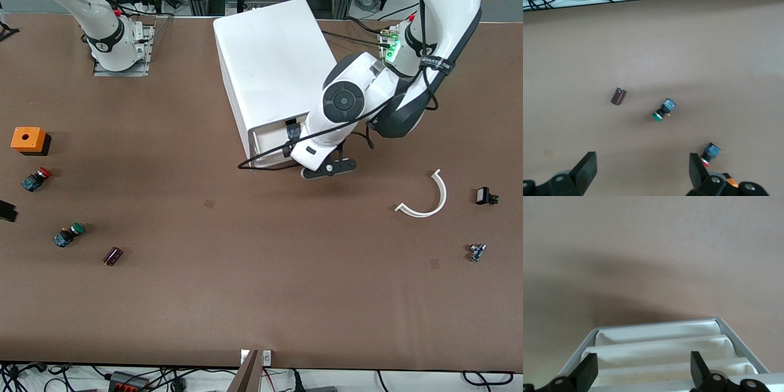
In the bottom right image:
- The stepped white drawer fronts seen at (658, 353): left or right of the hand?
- right
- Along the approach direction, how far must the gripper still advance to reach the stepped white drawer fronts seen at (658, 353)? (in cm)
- about 10.4cm
